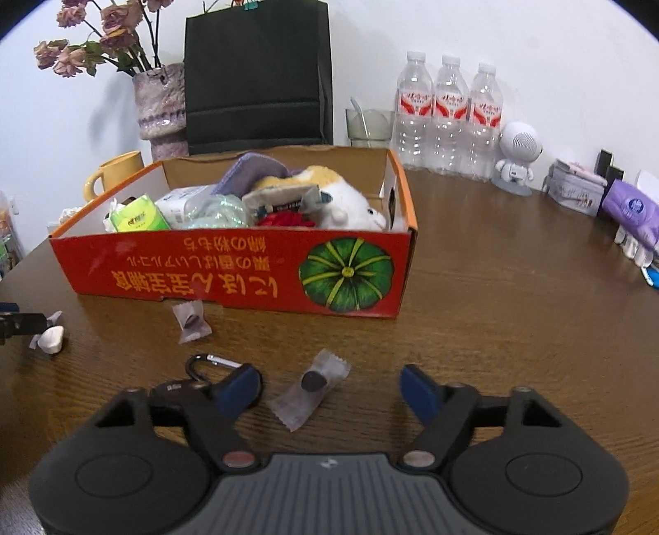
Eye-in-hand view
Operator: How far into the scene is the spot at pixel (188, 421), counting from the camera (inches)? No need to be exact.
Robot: Around 3 inches.
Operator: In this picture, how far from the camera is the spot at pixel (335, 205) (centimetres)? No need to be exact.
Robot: Around 26 centimetres.
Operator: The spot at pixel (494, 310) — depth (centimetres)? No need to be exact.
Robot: Around 22 centimetres.
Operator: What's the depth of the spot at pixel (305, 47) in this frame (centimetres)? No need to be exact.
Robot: Around 35 centimetres.
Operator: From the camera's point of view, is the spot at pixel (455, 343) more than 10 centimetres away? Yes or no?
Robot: Yes.
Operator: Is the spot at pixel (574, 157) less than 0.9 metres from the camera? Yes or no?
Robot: Yes.
